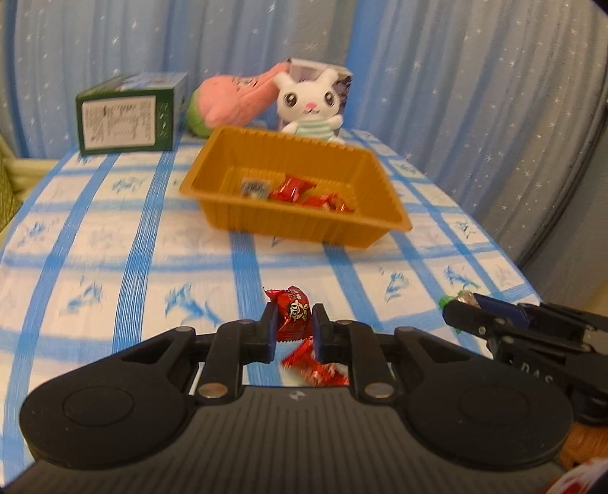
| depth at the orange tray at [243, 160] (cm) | 46 |
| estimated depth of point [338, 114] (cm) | 57 |
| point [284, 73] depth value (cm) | 51 |
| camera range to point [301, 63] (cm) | 52 |
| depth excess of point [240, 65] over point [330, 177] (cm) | 23 |
